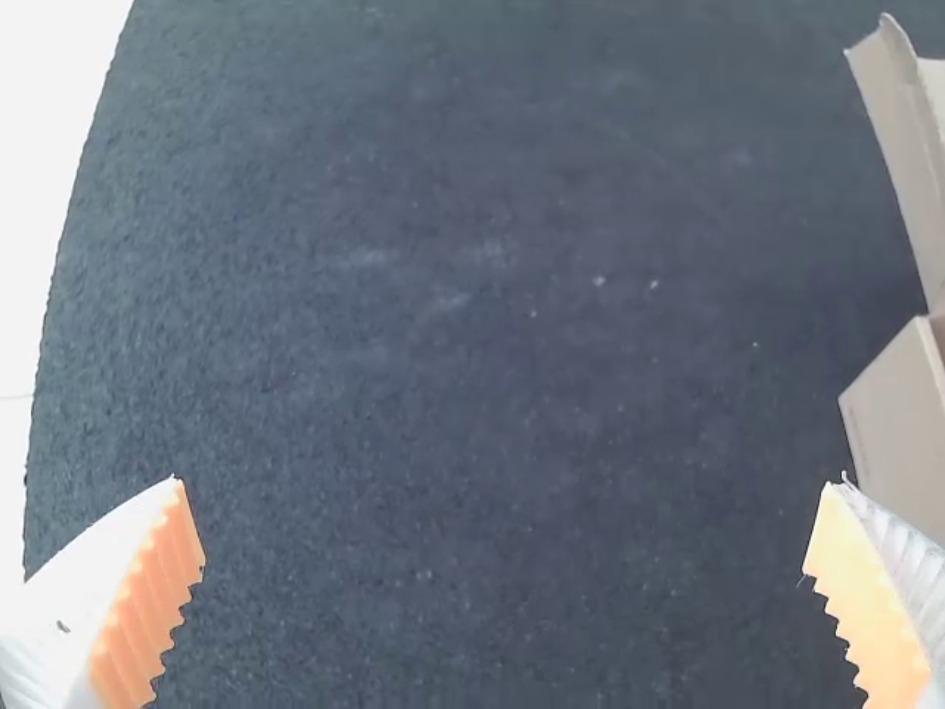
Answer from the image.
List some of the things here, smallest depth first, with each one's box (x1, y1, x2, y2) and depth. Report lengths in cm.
- cardboard box: [846, 15, 945, 312], 24.9 cm
- cardboard box: [840, 315, 945, 547], 30.8 cm

